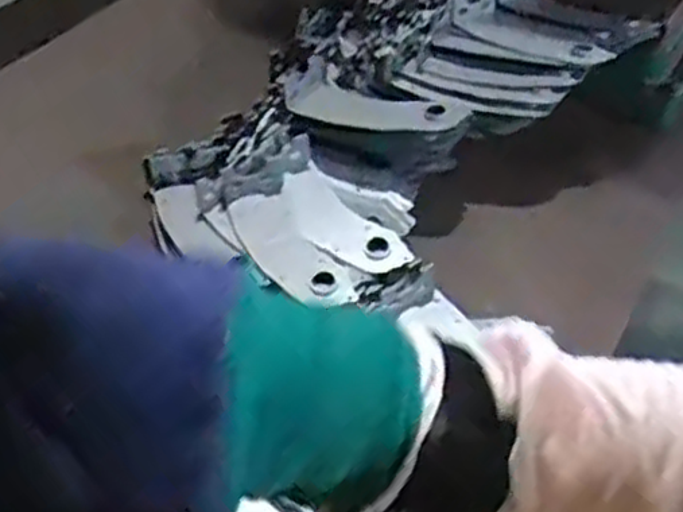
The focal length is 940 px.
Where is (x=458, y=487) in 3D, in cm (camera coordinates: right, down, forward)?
(3.8, 7.4, 30.3)

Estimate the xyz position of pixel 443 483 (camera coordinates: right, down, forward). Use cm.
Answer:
(3.3, 7.3, 30.3)

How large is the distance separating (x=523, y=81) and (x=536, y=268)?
199 millimetres

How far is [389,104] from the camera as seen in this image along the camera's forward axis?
957 mm

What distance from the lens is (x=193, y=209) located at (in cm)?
91.5

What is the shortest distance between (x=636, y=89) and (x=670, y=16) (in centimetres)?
26.9

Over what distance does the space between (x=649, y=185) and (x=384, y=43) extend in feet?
1.21

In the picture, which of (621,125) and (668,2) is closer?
(621,125)

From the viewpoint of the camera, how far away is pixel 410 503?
30.6 centimetres

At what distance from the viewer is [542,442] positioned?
0.985ft

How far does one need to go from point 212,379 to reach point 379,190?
2.343ft

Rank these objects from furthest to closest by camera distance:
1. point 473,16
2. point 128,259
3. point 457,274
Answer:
point 473,16 → point 457,274 → point 128,259

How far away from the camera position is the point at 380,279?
85.9cm

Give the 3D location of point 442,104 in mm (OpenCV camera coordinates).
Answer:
(103, -155, 949)

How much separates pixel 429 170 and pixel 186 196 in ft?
0.81

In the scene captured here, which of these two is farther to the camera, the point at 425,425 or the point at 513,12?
the point at 513,12

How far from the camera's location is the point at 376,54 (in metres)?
1.01

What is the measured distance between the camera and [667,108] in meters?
1.07

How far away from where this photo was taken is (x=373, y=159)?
955mm

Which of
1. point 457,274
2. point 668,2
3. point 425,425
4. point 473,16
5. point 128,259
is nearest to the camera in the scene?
point 128,259

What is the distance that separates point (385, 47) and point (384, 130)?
12.7 centimetres

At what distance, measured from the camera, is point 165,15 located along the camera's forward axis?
3.769 ft

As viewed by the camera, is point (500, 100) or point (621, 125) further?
point (621, 125)
